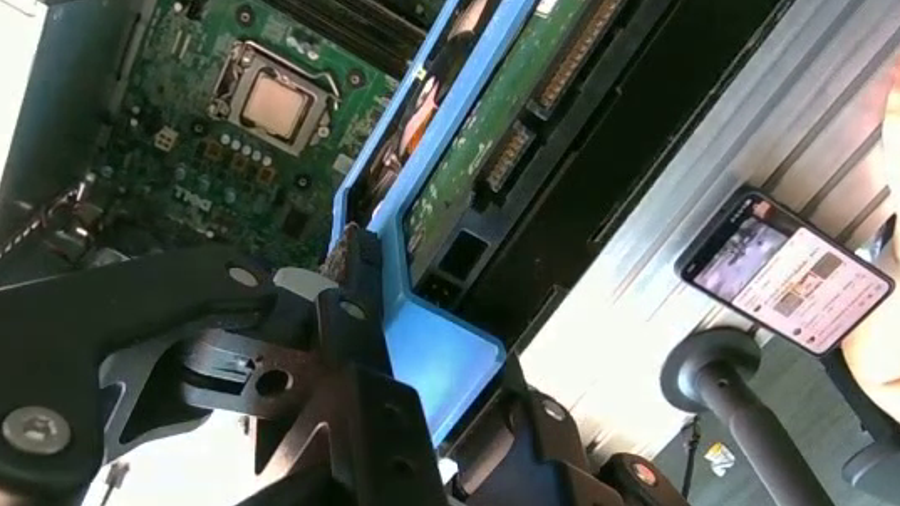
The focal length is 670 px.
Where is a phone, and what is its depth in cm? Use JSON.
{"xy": [758, 260], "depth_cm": 48.4}
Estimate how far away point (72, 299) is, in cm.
8.6
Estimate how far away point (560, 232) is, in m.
0.125
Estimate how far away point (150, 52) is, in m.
0.403
